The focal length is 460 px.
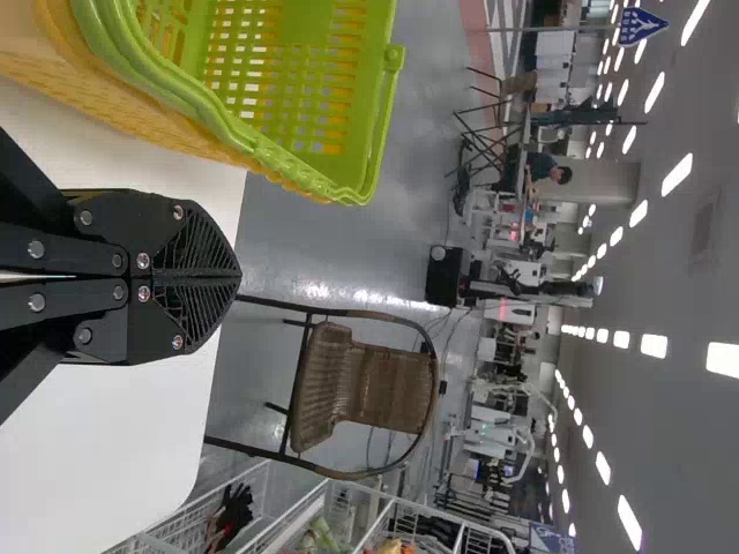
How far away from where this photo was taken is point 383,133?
38.7 cm

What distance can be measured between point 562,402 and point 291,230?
27.851 feet

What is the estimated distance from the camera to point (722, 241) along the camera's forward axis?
14.282 feet

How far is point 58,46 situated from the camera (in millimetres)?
166

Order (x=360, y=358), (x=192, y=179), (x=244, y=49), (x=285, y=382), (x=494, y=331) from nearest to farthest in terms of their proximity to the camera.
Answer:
(x=244, y=49), (x=192, y=179), (x=360, y=358), (x=285, y=382), (x=494, y=331)

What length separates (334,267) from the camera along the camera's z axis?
250.9 centimetres

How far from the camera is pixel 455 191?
17.055 ft

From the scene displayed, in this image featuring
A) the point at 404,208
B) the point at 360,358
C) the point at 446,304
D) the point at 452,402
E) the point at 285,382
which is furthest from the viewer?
the point at 452,402

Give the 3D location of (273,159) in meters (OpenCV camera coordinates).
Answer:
(-0.054, -0.062, 0.244)

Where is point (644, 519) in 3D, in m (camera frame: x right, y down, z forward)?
(3.147, 2.872, 5.249)

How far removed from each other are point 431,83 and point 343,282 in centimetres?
212.7

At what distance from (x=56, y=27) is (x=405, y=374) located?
68.45 inches

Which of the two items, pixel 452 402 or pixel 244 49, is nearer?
pixel 244 49

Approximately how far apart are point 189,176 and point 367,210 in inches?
94.18

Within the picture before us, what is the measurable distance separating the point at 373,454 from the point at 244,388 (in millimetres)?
2272

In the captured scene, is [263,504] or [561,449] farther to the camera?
[561,449]

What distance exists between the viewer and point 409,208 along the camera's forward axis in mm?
3676

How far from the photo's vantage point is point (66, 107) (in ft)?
1.140

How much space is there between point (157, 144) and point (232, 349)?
1424mm

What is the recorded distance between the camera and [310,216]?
7.169 ft

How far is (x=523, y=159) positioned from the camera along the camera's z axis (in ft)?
15.716

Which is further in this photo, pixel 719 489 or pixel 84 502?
pixel 719 489

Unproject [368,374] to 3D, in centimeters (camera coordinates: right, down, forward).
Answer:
(-2.2, 39.8, 180.4)
